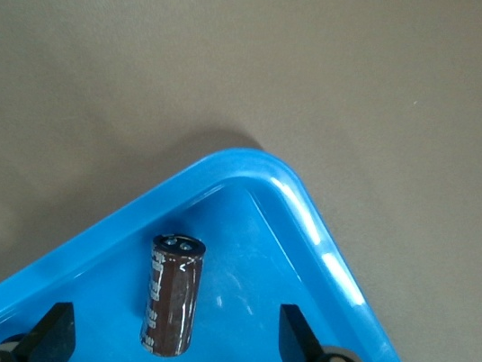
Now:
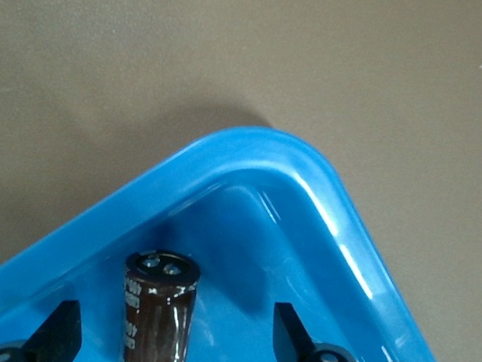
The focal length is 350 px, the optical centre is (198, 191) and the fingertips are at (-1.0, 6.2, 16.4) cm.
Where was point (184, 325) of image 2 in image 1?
[193, 285]
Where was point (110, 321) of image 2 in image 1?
[138, 284]
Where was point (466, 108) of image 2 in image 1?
[405, 133]
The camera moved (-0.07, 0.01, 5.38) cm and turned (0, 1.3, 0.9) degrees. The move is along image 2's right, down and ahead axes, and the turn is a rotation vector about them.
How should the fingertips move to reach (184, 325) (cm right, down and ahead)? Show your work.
Match in image 1: (193, 285)
Lens distortion: small
Without the rotation = (193, 285) rotated by (0, -1.3, -0.9) degrees = (187, 285)
Shift in y = 285 − 325 = -40 px
Pixels from centre = 285 − 191 = 94 px
Depth = (focal length × move down − pixels from centre × move ahead) ÷ shift = (350 × 0.01 − 94 × 5.38) ÷ (-40) = (3.5 − 505.72) ÷ (-40) = -502.22 ÷ (-40) = 12.6 cm
Right of the camera = (x − centre x) × depth ÷ focal length = (184 − 198) × 12.6 ÷ 350 = -0.5 cm
Down from the camera = (y − centre y) × depth ÷ focal length = (325 − 191) × 12.6 ÷ 350 = 4.8 cm
From the fingertips = (right, down, depth) − fingertips = (-0.5, 4.8, 12.6) − (-1.0, 6.2, 16.4) = (0.5, -1.4, -3.8) cm
Between the fingers? maybe
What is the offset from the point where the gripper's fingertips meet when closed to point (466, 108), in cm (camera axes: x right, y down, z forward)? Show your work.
Match in image 1: (405, 133)
Lens distortion: small
Without the rotation = (405, 133) rotated by (0, -1.3, -0.9) degrees = (394, 131)
Shift in x = 394 − 466 = -72 px
Pixels from centre = 394 − 198 = 196 px
Depth = (focal length × move right − pixels from centre × move ahead) ÷ shift = (350 × (-0.07) − 196 × 5.38) ÷ (-72) = (-24.5 − 1054.48) ÷ (-72) = -1078.98 ÷ (-72) = 15.0 cm
Right of the camera = (x − centre x) × depth ÷ focal length = (466 − 198) × 15.0 ÷ 350 = 11.5 cm
Down from the camera = (y − centre y) × depth ÷ focal length = (108 − 191) × 15.0 ÷ 350 = -3.6 cm
From the fingertips = (right, down, depth) − fingertips = (11.5, -3.6, 15.0) − (-1.0, 6.2, 16.4) = (12.5, -9.8, -1.4) cm
Between the fingers? no
